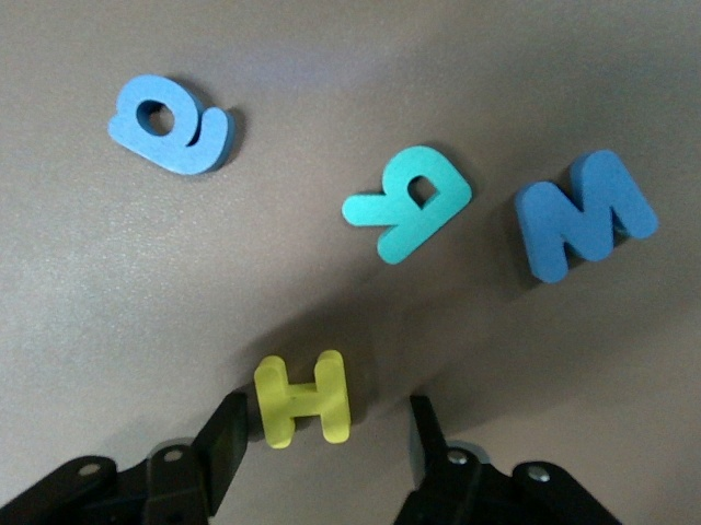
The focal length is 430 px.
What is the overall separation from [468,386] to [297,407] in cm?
5.8

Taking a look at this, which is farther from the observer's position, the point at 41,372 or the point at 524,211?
the point at 41,372

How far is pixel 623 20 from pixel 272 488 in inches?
7.40

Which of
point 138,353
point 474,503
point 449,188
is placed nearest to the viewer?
point 474,503

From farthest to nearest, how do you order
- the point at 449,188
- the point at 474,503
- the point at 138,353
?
1. the point at 138,353
2. the point at 449,188
3. the point at 474,503

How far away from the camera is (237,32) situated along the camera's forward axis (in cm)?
12.1

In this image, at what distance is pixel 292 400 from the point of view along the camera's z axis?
0.452 feet

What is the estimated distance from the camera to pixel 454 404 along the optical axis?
0.478ft

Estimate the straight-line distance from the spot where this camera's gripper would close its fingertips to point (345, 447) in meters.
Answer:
0.02

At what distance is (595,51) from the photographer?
4.74 inches

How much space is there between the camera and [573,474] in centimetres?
15.1

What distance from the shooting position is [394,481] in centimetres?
15.3

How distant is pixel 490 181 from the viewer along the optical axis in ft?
0.42

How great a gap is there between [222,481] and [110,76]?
0.415 ft

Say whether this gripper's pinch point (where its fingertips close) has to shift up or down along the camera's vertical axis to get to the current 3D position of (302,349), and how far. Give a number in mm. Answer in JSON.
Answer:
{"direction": "up", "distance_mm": 35}

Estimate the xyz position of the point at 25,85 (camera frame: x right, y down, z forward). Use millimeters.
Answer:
(-97, -54, 125)

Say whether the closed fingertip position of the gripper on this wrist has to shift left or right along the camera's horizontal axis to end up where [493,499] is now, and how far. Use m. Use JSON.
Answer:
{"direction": "right", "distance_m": 0.045}

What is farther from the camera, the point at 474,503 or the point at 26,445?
the point at 26,445

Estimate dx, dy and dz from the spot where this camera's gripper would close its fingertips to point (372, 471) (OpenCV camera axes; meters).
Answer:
(0.017, 0.012, -0.012)

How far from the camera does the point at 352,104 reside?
0.410 ft

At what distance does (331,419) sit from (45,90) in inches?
5.25

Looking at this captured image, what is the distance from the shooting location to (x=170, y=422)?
0.15 meters

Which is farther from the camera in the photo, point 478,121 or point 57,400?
point 57,400

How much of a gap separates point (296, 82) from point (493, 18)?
0.193 ft

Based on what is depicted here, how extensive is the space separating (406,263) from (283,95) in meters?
0.06

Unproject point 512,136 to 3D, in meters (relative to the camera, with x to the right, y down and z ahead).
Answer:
(0.047, -0.039, 0.126)

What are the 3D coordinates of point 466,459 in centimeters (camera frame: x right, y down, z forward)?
(3.0, 5.1, 11.2)
